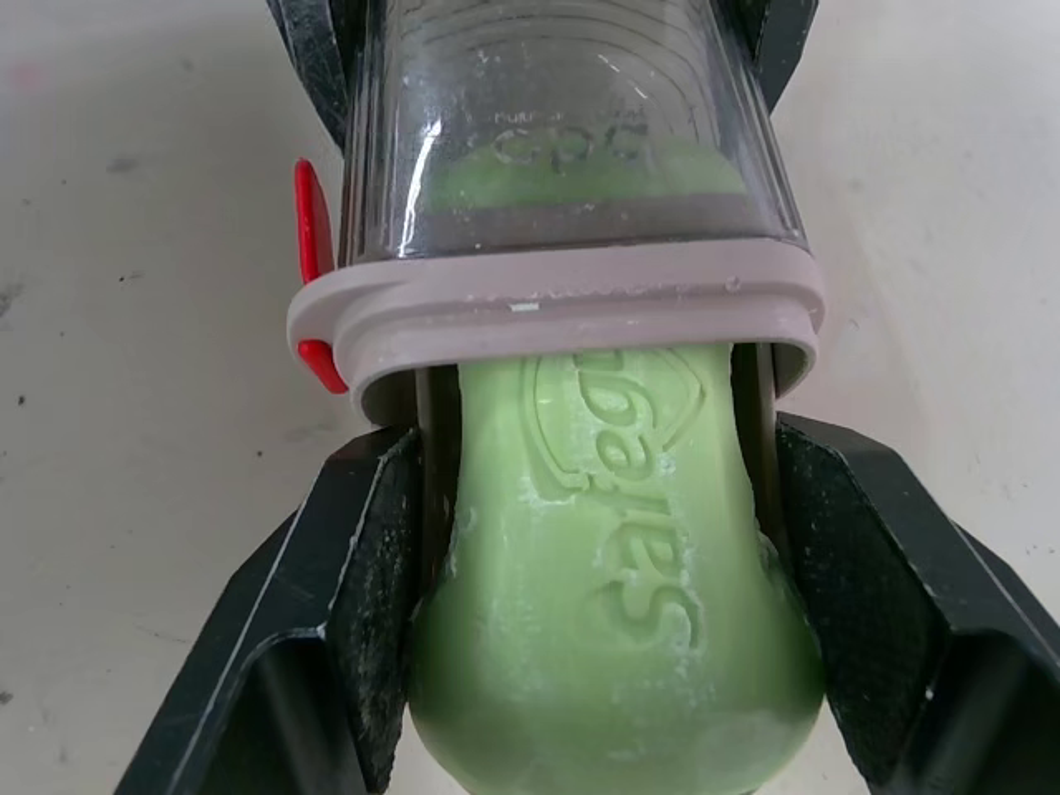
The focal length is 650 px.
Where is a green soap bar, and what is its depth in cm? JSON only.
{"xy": [615, 630], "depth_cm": 6.8}
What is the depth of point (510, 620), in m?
0.069
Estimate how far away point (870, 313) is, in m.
0.138
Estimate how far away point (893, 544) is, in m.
0.063
